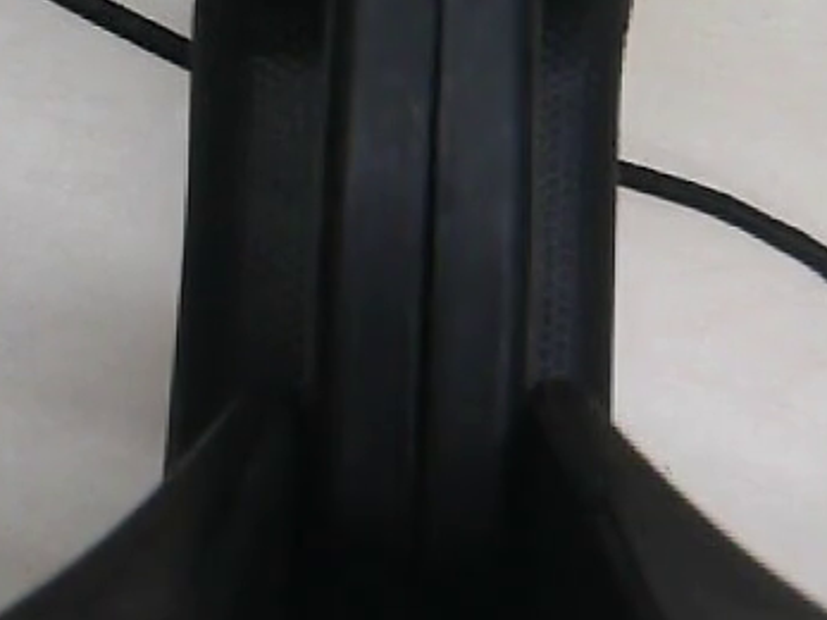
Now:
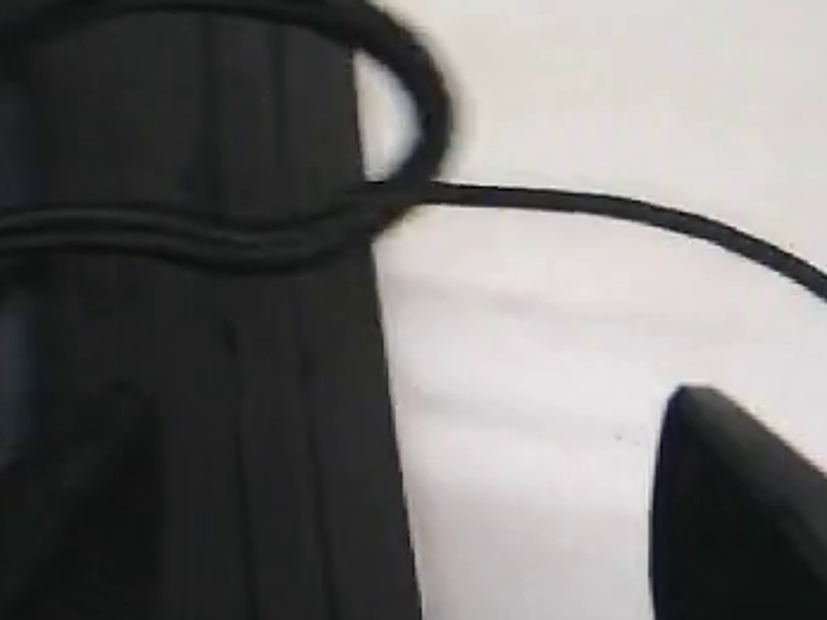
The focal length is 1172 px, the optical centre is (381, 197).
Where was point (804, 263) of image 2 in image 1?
out of view
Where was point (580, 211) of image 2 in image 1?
[673, 206]
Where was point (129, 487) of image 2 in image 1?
on the gripper
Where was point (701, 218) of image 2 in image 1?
[801, 241]
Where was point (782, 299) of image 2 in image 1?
out of view
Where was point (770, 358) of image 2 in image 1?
out of view
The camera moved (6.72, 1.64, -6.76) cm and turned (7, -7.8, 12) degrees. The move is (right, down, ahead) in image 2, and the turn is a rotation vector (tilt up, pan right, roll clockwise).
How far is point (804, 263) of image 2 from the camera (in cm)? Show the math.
In image 1: out of view, so can't triangulate
Depth by eye ≈ 38.8 cm
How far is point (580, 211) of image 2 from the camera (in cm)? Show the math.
In image 1: (673, 206)
Lens distortion: small
With the camera's turn undone = (673, 206) rotated by (-7, 7.8, -12) degrees = (861, 271)
Disparity in x = 861 − 580 = 281 px
Pixels from centre = 861 − 381 = 480 px
Depth = (focal length × move right − pixels from centre × move ahead) / disparity = (1172 × 6.72 − 480 × (-6.76)) / 281 = (7875.84 − (-3244.8)) / 281 = 11120.64 / 281 = 39.6 cm
